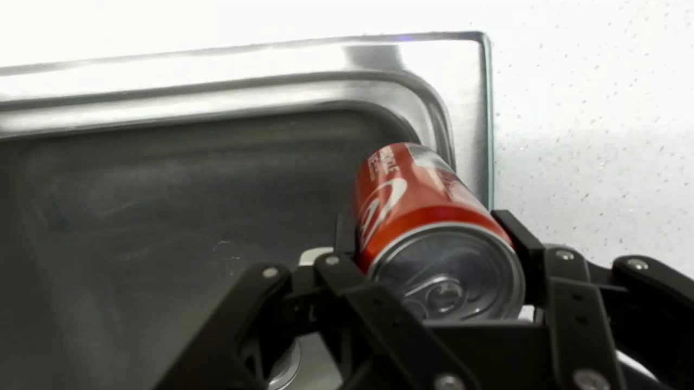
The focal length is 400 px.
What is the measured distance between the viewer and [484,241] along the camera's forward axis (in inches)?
5.10

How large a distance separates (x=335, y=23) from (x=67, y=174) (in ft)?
0.987

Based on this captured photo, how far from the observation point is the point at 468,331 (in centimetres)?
9.6

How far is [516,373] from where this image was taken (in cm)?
8.3

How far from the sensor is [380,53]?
26.7cm

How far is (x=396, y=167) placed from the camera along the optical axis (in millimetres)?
176

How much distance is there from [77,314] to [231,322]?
1.390 ft

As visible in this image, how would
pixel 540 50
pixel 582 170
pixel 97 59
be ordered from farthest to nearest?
pixel 582 170 → pixel 540 50 → pixel 97 59

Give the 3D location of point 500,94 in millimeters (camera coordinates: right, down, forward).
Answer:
(108, -73, 285)

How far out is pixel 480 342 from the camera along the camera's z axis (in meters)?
0.092

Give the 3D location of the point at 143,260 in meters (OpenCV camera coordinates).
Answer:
(-0.214, 0.066, 0.414)

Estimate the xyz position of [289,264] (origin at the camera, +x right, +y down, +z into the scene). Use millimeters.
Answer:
(-65, 74, 431)

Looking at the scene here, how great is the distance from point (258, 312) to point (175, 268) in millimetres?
361

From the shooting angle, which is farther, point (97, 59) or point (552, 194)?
point (552, 194)

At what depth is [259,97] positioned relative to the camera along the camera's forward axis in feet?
0.888

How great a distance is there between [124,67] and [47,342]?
0.312m

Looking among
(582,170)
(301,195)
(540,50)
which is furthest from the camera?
(301,195)

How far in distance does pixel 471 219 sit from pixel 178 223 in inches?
13.81

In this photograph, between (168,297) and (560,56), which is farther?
(168,297)

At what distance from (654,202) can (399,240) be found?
0.304m

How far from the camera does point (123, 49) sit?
9.94 inches

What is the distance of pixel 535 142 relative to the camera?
0.298 metres

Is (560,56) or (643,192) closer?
(560,56)
